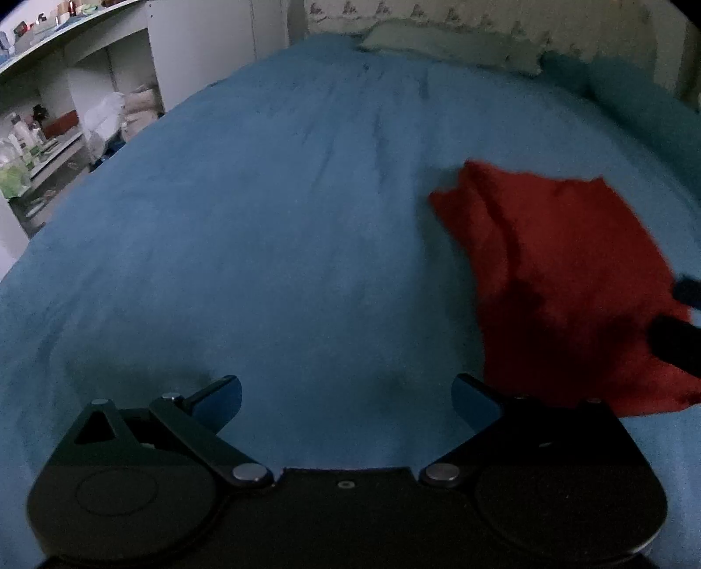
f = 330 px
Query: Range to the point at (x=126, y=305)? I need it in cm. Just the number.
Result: 20.8
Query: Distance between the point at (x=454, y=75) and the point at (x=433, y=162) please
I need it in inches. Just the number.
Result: 24.5
